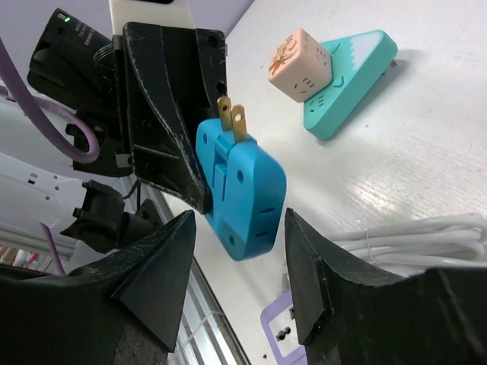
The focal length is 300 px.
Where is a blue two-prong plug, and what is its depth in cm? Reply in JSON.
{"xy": [246, 179], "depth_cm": 12.1}
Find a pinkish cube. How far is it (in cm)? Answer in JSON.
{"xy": [300, 70], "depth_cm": 34.5}
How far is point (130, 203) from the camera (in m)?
0.663
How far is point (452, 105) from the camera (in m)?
0.291
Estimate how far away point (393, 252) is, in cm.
24.3
